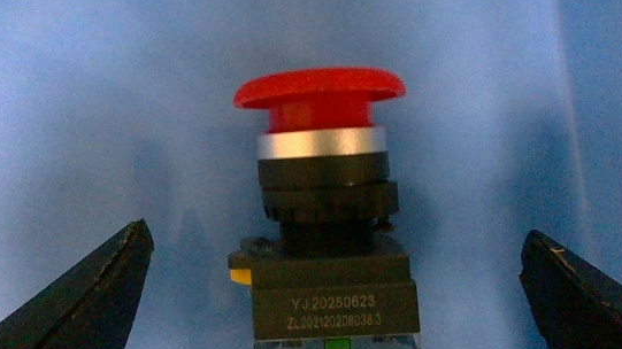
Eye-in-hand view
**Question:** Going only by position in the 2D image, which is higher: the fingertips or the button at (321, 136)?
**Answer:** the button at (321, 136)

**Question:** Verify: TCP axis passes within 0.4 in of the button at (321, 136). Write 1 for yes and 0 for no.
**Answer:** 0

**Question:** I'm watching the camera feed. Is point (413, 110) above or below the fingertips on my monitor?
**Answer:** above

